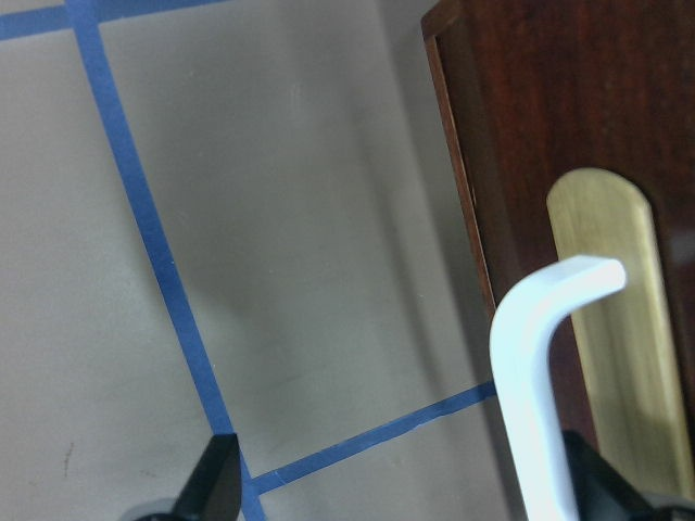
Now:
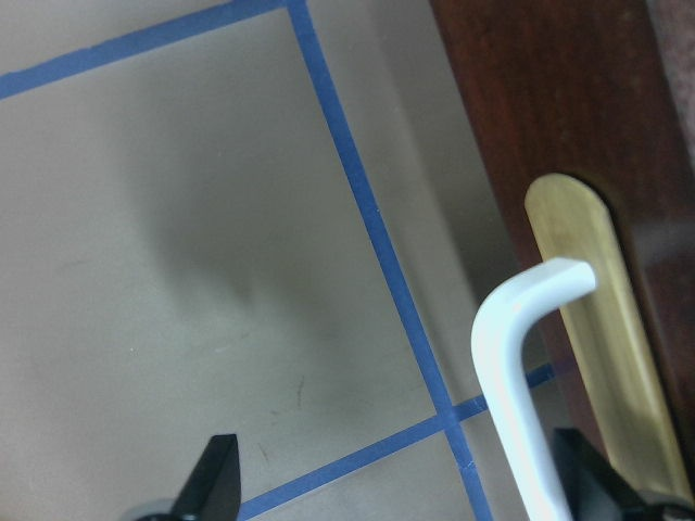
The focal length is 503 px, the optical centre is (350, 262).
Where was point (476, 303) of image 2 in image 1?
[283, 368]
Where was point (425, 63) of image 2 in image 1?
[236, 107]
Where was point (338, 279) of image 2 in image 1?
[120, 336]
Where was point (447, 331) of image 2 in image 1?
[249, 397]
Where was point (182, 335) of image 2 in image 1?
out of view
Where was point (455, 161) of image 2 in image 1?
[266, 214]
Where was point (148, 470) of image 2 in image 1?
out of view
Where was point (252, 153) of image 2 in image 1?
[21, 189]
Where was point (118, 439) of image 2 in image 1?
out of view
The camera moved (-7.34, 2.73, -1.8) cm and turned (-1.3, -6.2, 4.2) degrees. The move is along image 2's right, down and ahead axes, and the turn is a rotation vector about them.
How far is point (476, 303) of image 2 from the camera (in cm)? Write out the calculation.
In image 1: (283, 368)
Lens distortion: small
With the camera's turn undone = (283, 368) rotated by (1.3, 6.2, -4.2) degrees = (345, 358)
Parallax in x = 345 - 476 = -131 px
Pixels from centre = 345 - 350 = -5 px
Depth = (focal length * move right - pixels from centre * move ahead) / parallax = (503 * (-7.34) - (-5) * (-1.8)) / (-131) = (-3692.02 - 9) / (-131) = -3701.02 / (-131) = 28.3 cm
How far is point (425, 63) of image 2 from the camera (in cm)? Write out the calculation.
In image 1: (236, 107)
Lens distortion: small
With the camera's turn undone = (236, 107) rotated by (1.3, 6.2, -4.2) degrees = (280, 104)
Parallax in x = 280 - 425 = -145 px
Pixels from centre = 280 - 350 = -70 px
Depth = (focal length * move right - pixels from centre * move ahead) / parallax = (503 * (-7.34) - (-70) * (-1.8)) / (-145) = (-3692.02 - 126) / (-145) = -3818.02 / (-145) = 26.3 cm
